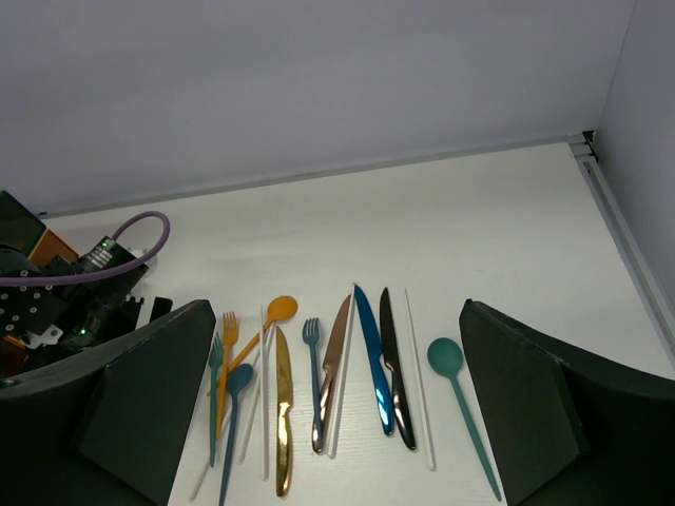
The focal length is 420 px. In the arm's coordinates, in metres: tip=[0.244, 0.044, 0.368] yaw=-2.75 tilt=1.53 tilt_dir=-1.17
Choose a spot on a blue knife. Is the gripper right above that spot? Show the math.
Blue knife: at (373, 345)
Going straight down, the gripper lands at: (418, 485)
Gap right in the picture ≈ -0.037 m
Gap up in the picture ≈ 0.164 m
Picture right, in the arm's axes = (cos(yaw), sin(yaw)) = (cos(-2.75), sin(-2.75)) = (-0.924, -0.382)
Picture up, in the arm's axes = (-sin(yaw), cos(yaw)) = (0.382, -0.924)
Move = gap right · picture right + gap up · picture up = -0.037 · (-0.924, -0.382) + 0.164 · (0.382, -0.924) = (0.097, -0.137) m
Goal = tip + move = (0.244, 0.044) + (0.097, -0.137) = (0.341, -0.093) m
Distance to move = √(0.097² + (-0.137)²) = 0.168 m
Lined up (within 0.02 m)? 0.168 ≥ 0.02, so no
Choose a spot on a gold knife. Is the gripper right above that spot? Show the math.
Gold knife: at (285, 378)
Going straight down, the gripper lands at: (418, 485)
Gap right in the picture ≈ -0.156 m
Gap up in the picture ≈ 0.128 m
Picture right, in the arm's axes = (cos(yaw), sin(yaw)) = (cos(-2.75), sin(-2.75)) = (-0.924, -0.382)
Picture up, in the arm's axes = (-sin(yaw), cos(yaw)) = (0.382, -0.924)
Move = gap right · picture right + gap up · picture up = -0.156 · (-0.924, -0.382) + 0.128 · (0.382, -0.924) = (0.193, -0.059) m
Goal = tip + move = (0.244, 0.044) + (0.193, -0.059) = (0.437, -0.015) m
Distance to move = √(0.193² + (-0.059)²) = 0.202 m
Lined up (within 0.02 m)? 0.202 ≥ 0.02, so no
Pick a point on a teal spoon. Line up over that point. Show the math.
Teal spoon: at (444, 353)
Going straight down, the gripper lands at: (418, 485)
Gap right in the picture ≈ 0.049 m
Gap up in the picture ≈ 0.137 m
Picture right, in the arm's axes = (cos(yaw), sin(yaw)) = (cos(-2.75), sin(-2.75)) = (-0.924, -0.382)
Picture up, in the arm's axes = (-sin(yaw), cos(yaw)) = (0.382, -0.924)
Move = gap right · picture right + gap up · picture up = 0.049 · (-0.924, -0.382) + 0.137 · (0.382, -0.924) = (0.007, -0.145) m
Goal = tip + move = (0.244, 0.044) + (0.007, -0.145) = (0.251, -0.101) m
Distance to move = √(0.007² + (-0.145)²) = 0.145 m
Lined up before the move (within 0.02 m)? 0.145 ≥ 0.02, so no
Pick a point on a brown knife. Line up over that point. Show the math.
Brown knife: at (335, 343)
Going straight down, the gripper lands at: (418, 485)
Gap right in the picture ≈ -0.088 m
Gap up in the picture ≈ 0.172 m
Picture right, in the arm's axes = (cos(yaw), sin(yaw)) = (cos(-2.75), sin(-2.75)) = (-0.924, -0.382)
Picture up, in the arm's axes = (-sin(yaw), cos(yaw)) = (0.382, -0.924)
Move = gap right · picture right + gap up · picture up = -0.088 · (-0.924, -0.382) + 0.172 · (0.382, -0.924) = (0.147, -0.125) m
Goal = tip + move = (0.244, 0.044) + (0.147, -0.125) = (0.391, -0.081) m
Distance to move = √(0.147² + (-0.125)²) = 0.193 m
Lined up before the move (within 0.02 m)? 0.193 ≥ 0.02, so no
